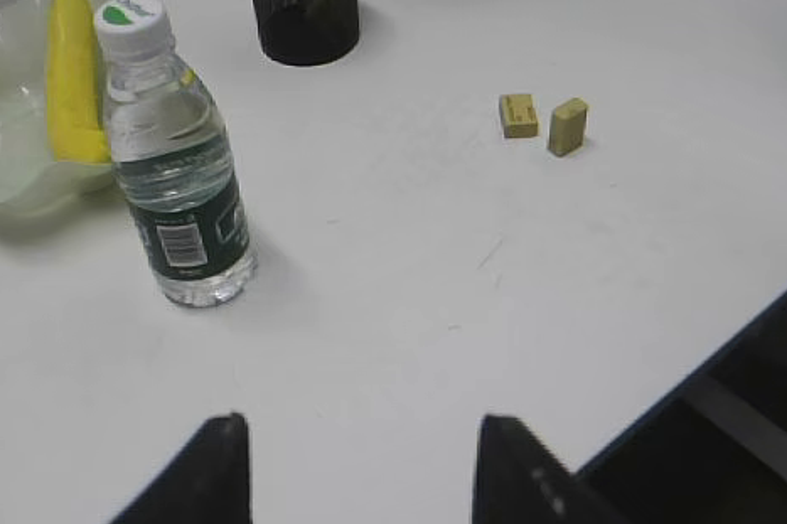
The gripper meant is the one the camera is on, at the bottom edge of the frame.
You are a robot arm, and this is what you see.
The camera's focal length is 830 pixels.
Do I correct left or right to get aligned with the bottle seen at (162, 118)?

left

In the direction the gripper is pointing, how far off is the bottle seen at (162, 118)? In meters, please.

approx. 0.277 m

